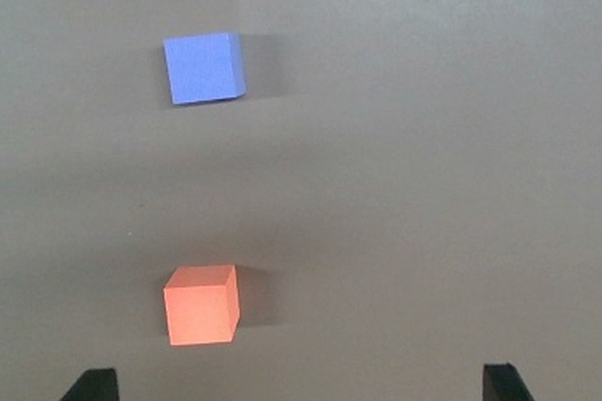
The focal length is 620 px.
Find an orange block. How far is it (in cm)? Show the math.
Pixel: (201, 296)
Edges: (199, 268), (203, 343)
Size in the image = sqrt((203 - 199)^2 + (343 - 268)^2) = 75 px
Actual size ≈ 7.6 cm
Depth = focal length * actual size / size in the image = 620 * 7.6 / 75 = 62.8 cm
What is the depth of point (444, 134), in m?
0.639
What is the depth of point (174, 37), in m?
0.623
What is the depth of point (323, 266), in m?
0.664
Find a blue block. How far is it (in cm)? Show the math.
Pixel: (205, 61)
Edges: (167, 72), (242, 63)
Size in the image = sqrt((242 - 167)^2 + (72 - 63)^2) = 76 px
Actual size ≈ 6.9 cm
Depth = focal length * actual size / size in the image = 620 * 6.9 / 76 = 56.3 cm
